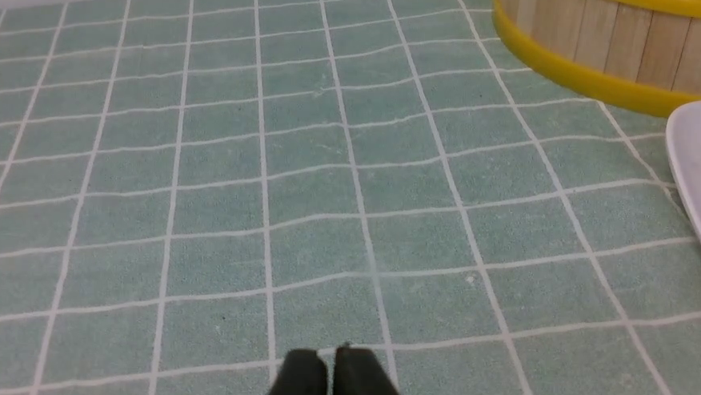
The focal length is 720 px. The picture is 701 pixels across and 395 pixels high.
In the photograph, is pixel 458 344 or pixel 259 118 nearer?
pixel 458 344

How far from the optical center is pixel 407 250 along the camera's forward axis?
33.2cm

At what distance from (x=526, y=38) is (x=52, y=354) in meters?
0.32

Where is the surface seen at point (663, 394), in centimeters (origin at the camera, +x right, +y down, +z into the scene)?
(11.4, 7.2, 27.0)

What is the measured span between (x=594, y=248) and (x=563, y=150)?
0.07 m

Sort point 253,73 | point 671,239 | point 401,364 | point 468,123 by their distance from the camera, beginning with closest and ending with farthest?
point 401,364
point 671,239
point 468,123
point 253,73

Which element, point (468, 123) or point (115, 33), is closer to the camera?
point (468, 123)

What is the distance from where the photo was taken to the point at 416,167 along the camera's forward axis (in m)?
0.38

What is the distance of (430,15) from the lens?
0.51 meters

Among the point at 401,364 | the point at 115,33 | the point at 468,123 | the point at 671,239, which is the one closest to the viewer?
the point at 401,364

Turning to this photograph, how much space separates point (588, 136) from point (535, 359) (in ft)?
0.50

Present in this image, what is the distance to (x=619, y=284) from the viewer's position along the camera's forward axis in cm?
31.1

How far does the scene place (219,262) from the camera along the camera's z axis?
0.33m

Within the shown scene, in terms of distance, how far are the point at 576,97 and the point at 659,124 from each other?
47 millimetres

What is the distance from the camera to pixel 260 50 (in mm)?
483

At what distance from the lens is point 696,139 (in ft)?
1.17

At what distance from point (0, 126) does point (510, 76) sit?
1.009ft

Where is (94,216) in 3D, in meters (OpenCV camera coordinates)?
(-0.130, 0.010, 0.360)

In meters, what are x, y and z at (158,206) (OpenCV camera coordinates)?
(-0.098, 0.004, 0.364)

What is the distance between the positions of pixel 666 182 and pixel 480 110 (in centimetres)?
10.5

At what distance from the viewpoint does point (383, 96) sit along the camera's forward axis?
17.02 inches

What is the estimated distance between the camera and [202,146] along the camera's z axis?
1.321 feet

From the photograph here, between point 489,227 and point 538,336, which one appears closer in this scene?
point 538,336
